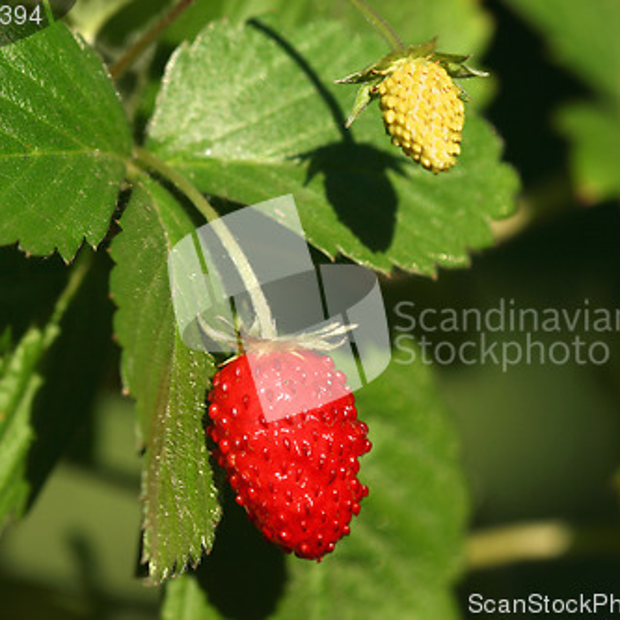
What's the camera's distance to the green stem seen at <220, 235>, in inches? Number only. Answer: 4.4
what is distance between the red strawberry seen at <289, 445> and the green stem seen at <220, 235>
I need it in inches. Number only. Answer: 0.6
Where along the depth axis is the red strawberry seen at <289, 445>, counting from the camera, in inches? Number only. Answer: 4.5
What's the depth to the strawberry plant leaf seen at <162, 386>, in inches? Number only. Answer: 4.2
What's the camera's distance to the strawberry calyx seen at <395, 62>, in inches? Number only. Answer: 4.5
